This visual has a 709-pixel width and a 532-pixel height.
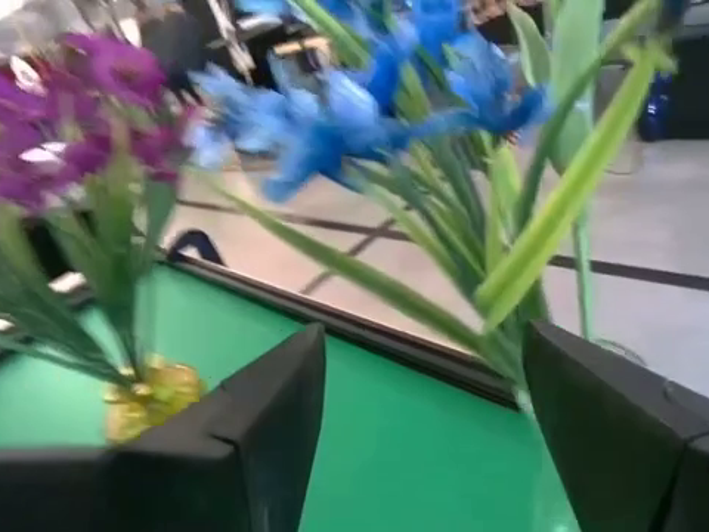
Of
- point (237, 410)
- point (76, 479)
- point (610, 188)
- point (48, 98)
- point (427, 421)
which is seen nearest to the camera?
point (76, 479)

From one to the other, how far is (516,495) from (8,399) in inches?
21.20

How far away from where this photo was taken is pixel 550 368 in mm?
89

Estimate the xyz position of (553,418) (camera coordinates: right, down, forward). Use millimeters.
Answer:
(38, 29, 89)

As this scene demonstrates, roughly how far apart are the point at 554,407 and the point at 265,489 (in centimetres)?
5.5

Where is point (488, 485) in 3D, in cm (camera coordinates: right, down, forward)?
(8.2, 13.4, 29.0)

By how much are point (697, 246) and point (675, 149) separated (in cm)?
81.9

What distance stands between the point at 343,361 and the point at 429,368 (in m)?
0.080

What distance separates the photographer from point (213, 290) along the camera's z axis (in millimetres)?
599

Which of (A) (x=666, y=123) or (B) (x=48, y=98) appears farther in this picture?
(A) (x=666, y=123)

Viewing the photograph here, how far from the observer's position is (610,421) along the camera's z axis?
71 millimetres

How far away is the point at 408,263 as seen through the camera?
203.7cm

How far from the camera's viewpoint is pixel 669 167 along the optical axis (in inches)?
82.77

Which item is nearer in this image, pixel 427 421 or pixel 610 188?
pixel 427 421

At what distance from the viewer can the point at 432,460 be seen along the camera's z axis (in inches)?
12.44

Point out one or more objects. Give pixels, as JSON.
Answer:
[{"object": "blue stems", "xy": [497, 296]}]

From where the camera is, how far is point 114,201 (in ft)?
0.923

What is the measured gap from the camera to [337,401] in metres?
0.385
